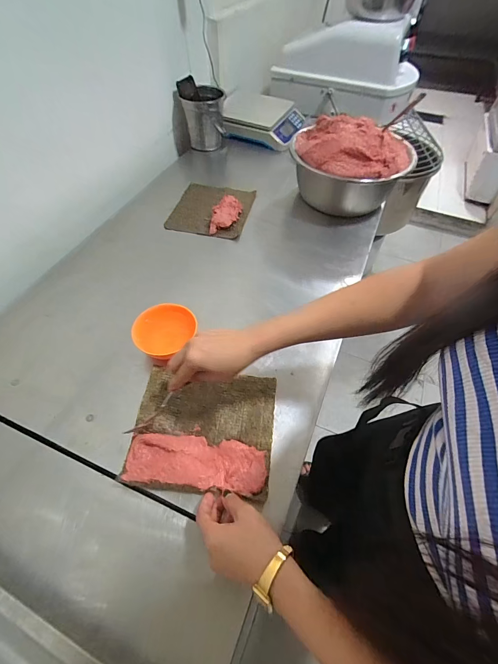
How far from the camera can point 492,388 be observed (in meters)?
0.177

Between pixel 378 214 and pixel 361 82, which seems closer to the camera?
pixel 378 214

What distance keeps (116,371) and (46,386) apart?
0.353 feet

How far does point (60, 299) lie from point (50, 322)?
0.051 metres

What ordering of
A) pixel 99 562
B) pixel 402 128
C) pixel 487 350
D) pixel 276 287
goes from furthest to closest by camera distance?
pixel 402 128 → pixel 276 287 → pixel 99 562 → pixel 487 350

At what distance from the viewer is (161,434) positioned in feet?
1.482

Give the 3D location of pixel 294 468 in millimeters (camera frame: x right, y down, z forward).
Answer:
(62, 189, 437)

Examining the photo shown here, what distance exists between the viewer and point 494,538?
0.474 feet

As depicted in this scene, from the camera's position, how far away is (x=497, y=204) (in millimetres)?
1882

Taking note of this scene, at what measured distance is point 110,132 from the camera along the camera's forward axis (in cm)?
84.2

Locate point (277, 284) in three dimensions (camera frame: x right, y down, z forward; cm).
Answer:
(5.9, -9.8, 65.2)

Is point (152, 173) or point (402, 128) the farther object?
point (402, 128)

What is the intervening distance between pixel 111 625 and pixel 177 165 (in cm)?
105.4

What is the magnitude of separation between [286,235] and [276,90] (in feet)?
2.971

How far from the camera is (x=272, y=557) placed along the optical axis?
0.974ft

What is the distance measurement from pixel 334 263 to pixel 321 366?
0.261 metres

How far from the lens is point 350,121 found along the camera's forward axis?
0.698 metres

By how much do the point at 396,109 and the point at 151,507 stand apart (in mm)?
1433

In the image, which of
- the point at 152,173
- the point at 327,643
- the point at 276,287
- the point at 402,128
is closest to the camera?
the point at 327,643

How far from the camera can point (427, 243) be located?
193.4cm

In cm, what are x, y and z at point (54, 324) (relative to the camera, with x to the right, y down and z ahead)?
(-35.7, -1.4, 57.6)

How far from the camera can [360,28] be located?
1004 mm

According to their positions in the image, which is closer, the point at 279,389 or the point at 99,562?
the point at 99,562
